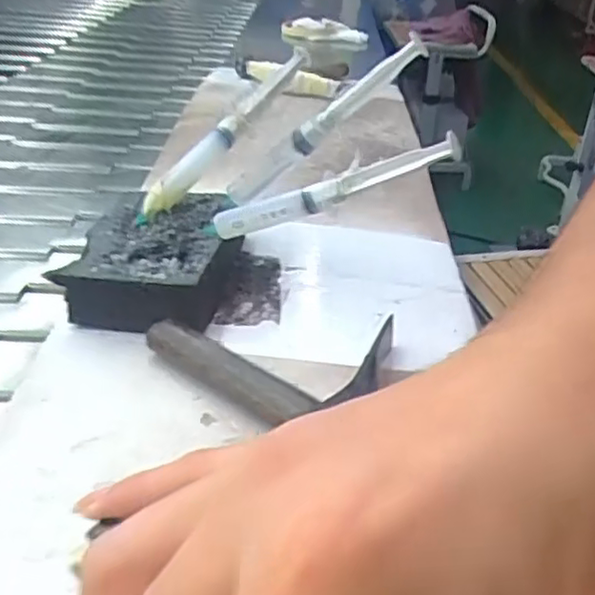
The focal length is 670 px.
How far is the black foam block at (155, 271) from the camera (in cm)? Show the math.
Opposite edges: (45, 274), (229, 273)
True size ≈ 11.4 cm
Size in the image = √((229 - 45)² + (274 - 273)²) = 184 px
Distance = focal length × true size / size in the image = 670 × 11.4 / 184 = 41.5 cm
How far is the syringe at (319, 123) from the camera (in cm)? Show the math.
Opposite edges: (231, 200), (422, 42)
True size ≈ 15.0 cm
Size in the image = √((422 - 231)² + (200 - 42)²) = 248 px
Distance = focal length × true size / size in the image = 670 × 15.0 / 248 = 40.5 cm
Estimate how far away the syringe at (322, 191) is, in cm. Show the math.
Opposite edges: (211, 232), (460, 146)
True size ≈ 15.0 cm
Size in the image = √((460 - 211)² + (232 - 146)²) = 263 px
Distance = focal length × true size / size in the image = 670 × 15.0 / 263 = 38.2 cm
